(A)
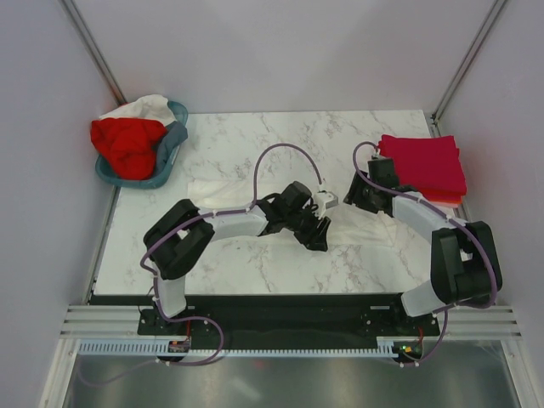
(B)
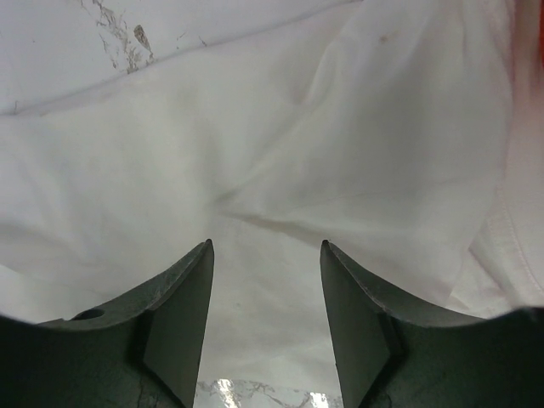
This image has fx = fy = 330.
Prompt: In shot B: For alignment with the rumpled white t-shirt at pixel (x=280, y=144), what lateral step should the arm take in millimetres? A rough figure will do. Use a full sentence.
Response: The TCP must translate sideways to align with the rumpled white t-shirt at pixel (x=280, y=144), by 8 millimeters to the right.

